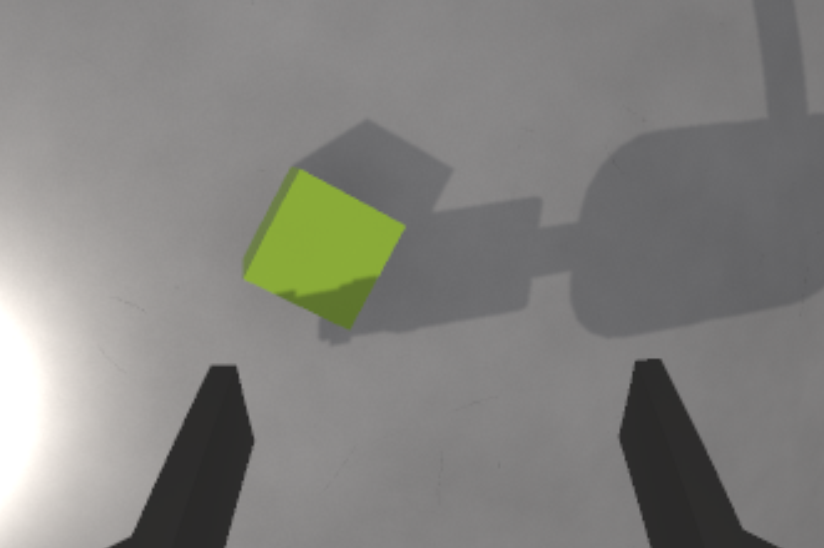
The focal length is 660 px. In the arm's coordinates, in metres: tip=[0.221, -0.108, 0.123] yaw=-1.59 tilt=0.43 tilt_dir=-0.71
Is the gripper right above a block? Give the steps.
Block: pixel (319, 247)
Where the gripper would land: (383, 338)
Error right in the picture ≈ -0.019 m
Error up in the picture ≈ 0.031 m
Picture right, in the arm's axes = (cos(yaw), sin(yaw)) = (cos(-1.59), sin(-1.59)) = (-0.019, -1.000)
Picture up, in the arm's axes = (-sin(yaw), cos(yaw)) = (1.000, -0.019)
Move = error right × picture right + error up × picture up = -0.019 × (-0.019, -1.000) + 0.031 × (1.000, -0.019) = (0.031, 0.018) m
Target = tip + move = (0.221, -0.108) + (0.031, 0.018) = (0.252, -0.090) m
Distance to move = √(0.031² + 0.018²) = 0.036 m
Lined up (within 0.02 m)? 0.036 ≥ 0.02, so no
